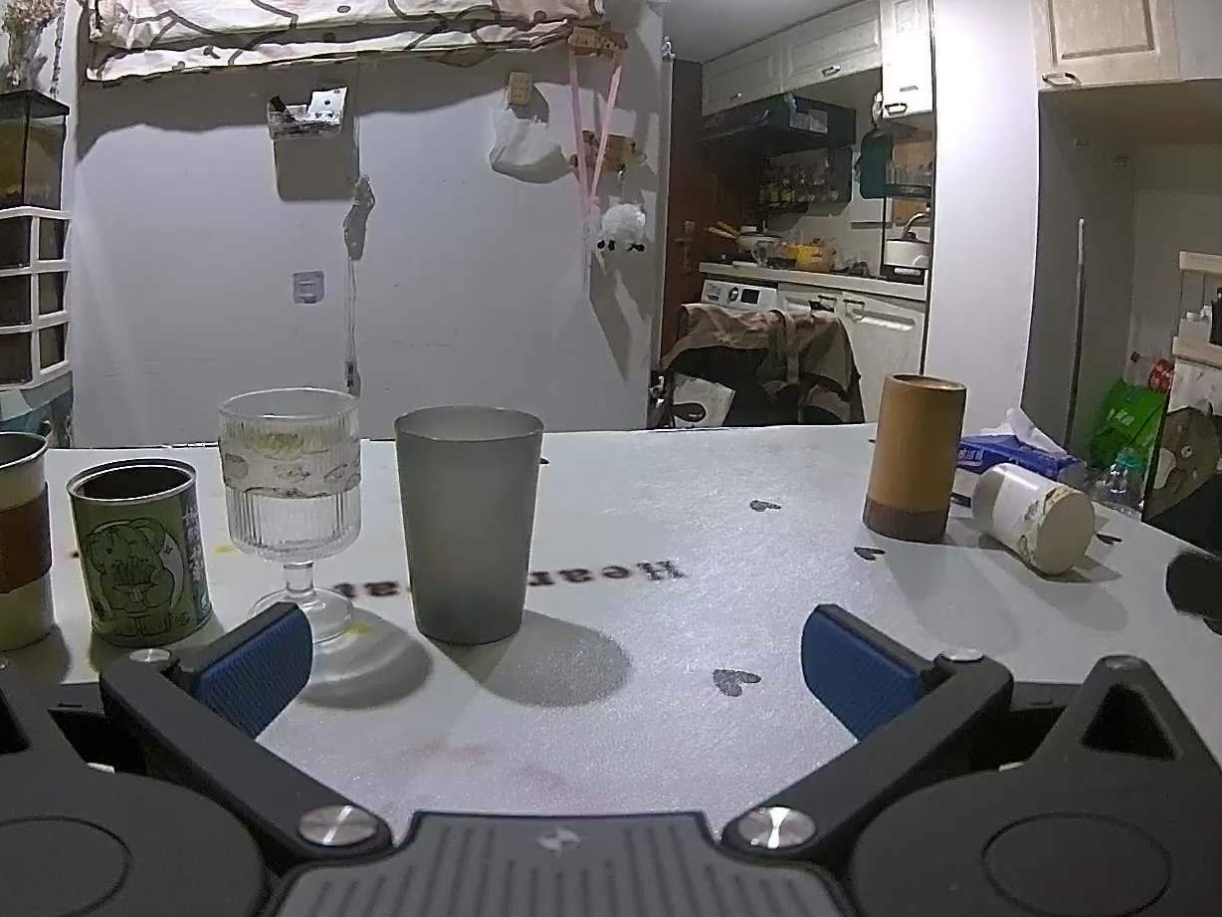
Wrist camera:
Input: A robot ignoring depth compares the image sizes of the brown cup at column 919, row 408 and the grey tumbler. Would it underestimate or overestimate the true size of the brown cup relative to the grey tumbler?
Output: underestimate
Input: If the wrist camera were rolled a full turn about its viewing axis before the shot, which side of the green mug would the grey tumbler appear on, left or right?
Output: right
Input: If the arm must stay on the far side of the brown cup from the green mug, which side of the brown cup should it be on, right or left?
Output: right
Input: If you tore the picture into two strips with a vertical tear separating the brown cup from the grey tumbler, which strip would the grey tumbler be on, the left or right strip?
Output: left
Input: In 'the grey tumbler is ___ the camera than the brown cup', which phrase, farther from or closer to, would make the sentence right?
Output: closer to
